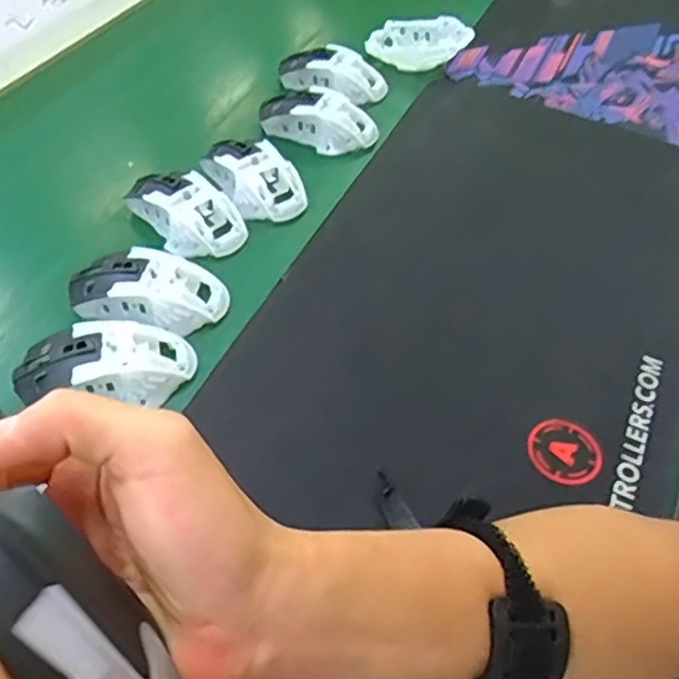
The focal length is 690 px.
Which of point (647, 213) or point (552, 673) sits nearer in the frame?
point (552, 673)

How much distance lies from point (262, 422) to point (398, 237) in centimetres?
18.6

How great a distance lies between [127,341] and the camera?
0.46m

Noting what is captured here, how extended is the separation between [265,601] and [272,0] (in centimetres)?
171.8

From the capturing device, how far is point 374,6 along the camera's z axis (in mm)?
1489

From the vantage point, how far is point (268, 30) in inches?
69.38

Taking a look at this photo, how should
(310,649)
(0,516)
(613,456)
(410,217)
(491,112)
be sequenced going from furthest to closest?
(491,112) → (410,217) → (613,456) → (310,649) → (0,516)

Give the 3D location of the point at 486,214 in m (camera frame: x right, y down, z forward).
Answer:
(0.115, -0.097, 0.547)

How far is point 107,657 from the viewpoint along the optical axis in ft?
0.57

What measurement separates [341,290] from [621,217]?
25.2 cm

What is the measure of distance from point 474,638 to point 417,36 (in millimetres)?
687

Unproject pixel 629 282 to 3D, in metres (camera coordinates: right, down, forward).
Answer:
(0.236, -0.046, 0.568)

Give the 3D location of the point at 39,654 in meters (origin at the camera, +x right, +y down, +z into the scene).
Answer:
(-0.073, 0.077, 0.166)

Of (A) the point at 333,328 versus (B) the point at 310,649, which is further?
(A) the point at 333,328

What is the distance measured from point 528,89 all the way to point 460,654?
2.079 ft

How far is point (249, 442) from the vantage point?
0.46 meters

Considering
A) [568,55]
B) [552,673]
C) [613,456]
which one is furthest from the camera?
[568,55]

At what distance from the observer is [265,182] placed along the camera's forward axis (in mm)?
592

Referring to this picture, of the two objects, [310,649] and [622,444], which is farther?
[622,444]

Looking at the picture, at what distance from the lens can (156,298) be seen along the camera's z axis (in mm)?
493

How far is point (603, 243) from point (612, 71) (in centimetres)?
26.7

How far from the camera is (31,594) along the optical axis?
168 millimetres

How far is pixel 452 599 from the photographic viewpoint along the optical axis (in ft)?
0.80
